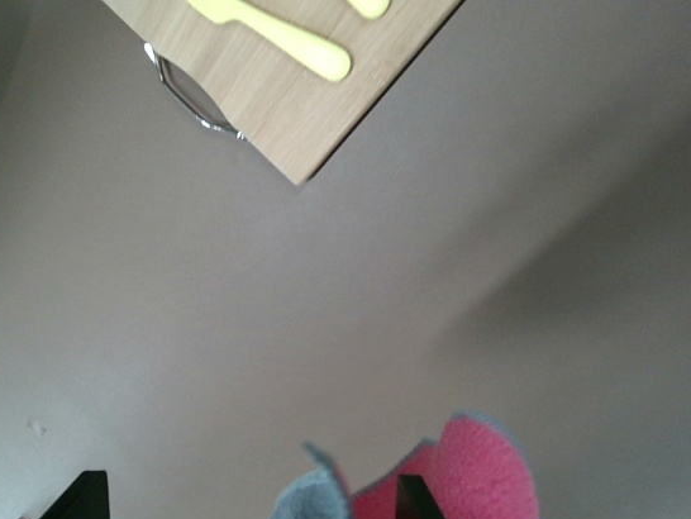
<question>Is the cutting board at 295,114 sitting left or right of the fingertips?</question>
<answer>Right!</answer>
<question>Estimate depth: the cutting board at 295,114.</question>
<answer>Close to 37.8 centimetres.</answer>
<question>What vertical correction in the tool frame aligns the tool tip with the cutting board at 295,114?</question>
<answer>Move 18.2 centimetres up.</answer>
